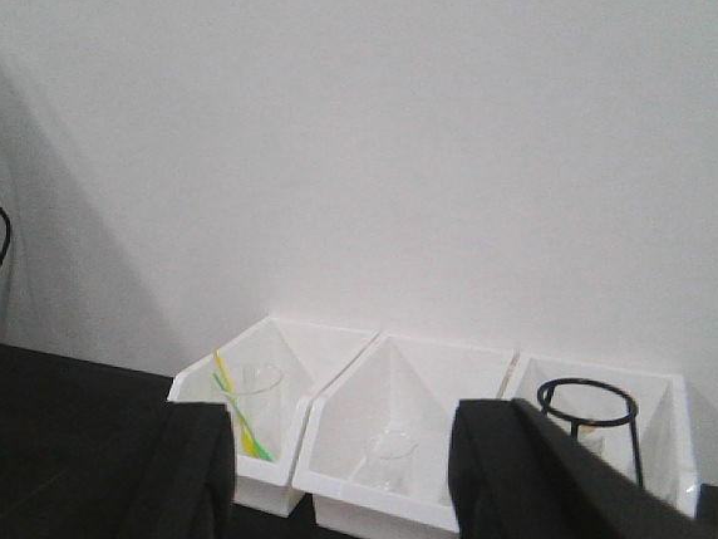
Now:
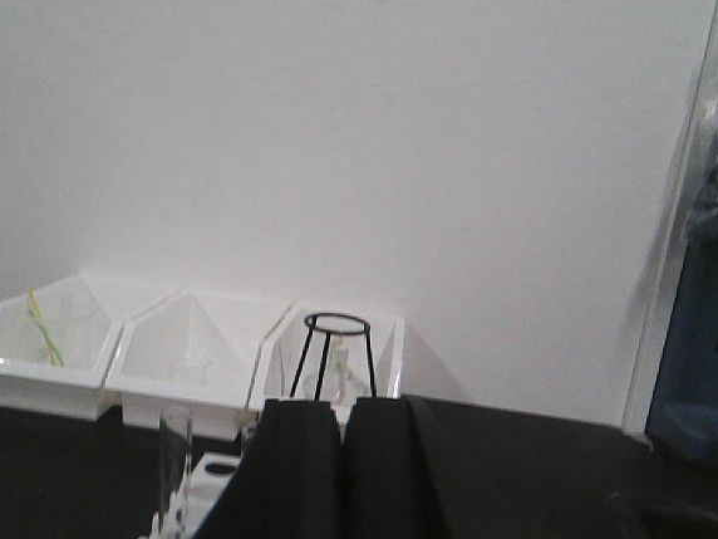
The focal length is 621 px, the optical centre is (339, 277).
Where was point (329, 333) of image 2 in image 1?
[576, 422]
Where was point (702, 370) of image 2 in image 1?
out of view
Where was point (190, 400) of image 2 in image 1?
[392, 512]
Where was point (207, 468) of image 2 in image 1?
out of view
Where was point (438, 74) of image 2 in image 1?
out of view
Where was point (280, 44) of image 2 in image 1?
[486, 19]
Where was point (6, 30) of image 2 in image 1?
[175, 58]
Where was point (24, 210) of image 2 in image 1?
[211, 252]
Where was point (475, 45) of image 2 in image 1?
out of view
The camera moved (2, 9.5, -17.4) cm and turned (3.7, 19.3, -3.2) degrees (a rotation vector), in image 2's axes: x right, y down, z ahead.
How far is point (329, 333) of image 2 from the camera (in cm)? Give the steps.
Match in image 1: (576, 422)
Lens distortion: small
Corrected for the turn = (576, 422) rotated by (-3.7, -19.3, 3.2) degrees = (349, 461)
Parallax in y = 461 - 333 = 128 px
Pixels from centre = 461 - 277 = 184 px
Depth = (focal length * move down - pixels from centre * move ahead) / parallax = (621 * 9.5 - 184 * (-17.4)) / 128 = (5899.5 - (-3201.6)) / 128 = 9101.1 / 128 = 71.1 cm
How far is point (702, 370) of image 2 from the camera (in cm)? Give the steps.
Match in image 1: out of view, so can't triangulate
Depth by eye: about 79.7 cm
